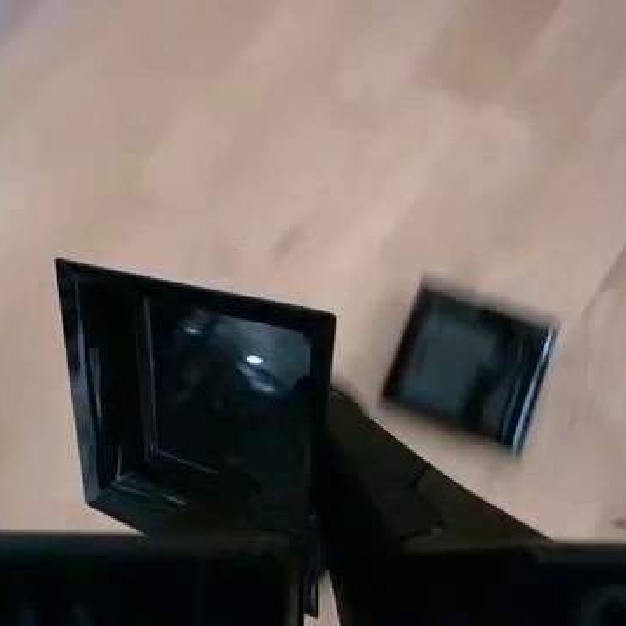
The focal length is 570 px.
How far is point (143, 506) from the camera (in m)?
0.124
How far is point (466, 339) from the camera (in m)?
0.273
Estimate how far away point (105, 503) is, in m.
0.124
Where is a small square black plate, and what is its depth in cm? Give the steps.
Location: (466, 372)
Endpoints: (402, 341), (538, 390)
Span in pixels = sqrt((538 - 402)**2 + (390 - 341)**2) = 145 px
True span ~ 6.6 cm
Depth = focal length * true span / span in pixels = 570 * 6.6 / 145 = 25.9 cm
